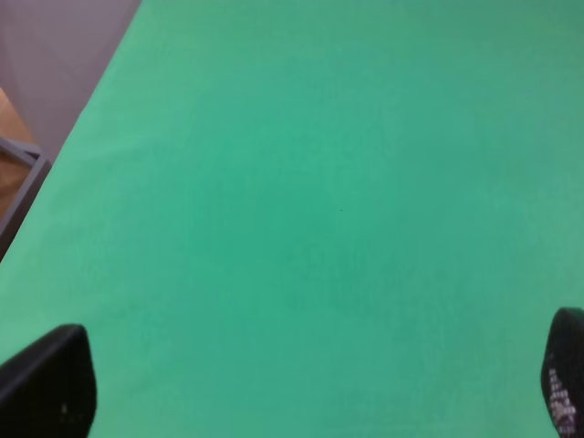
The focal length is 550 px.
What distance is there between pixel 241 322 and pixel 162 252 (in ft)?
0.287

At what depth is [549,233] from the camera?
428 mm

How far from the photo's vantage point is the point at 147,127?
513 millimetres

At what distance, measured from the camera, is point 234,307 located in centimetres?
39.5

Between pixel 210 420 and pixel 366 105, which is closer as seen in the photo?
pixel 210 420

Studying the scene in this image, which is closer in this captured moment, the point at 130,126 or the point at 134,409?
the point at 134,409

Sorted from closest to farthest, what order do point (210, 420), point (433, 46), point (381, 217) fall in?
1. point (210, 420)
2. point (381, 217)
3. point (433, 46)

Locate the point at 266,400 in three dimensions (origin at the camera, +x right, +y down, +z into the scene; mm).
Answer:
(-15, 117, 354)

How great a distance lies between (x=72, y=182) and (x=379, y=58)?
0.314 meters

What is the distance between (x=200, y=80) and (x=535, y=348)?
1.245ft

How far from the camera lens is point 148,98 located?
0.537 meters

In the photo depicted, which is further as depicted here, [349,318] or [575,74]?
[575,74]

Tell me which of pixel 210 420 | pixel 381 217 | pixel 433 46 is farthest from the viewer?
pixel 433 46

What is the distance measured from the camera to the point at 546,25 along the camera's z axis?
1.891ft

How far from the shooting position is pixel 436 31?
0.579 meters

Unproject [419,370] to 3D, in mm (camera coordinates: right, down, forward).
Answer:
(84, 101, 364)

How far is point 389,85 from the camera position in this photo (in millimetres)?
536

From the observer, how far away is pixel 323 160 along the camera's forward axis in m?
0.481

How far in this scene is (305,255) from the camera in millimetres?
421

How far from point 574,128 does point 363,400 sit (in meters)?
0.314

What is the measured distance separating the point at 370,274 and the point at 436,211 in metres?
0.082

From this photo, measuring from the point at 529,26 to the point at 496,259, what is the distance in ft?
0.965

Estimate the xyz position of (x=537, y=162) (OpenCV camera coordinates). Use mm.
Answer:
(208, -44, 472)
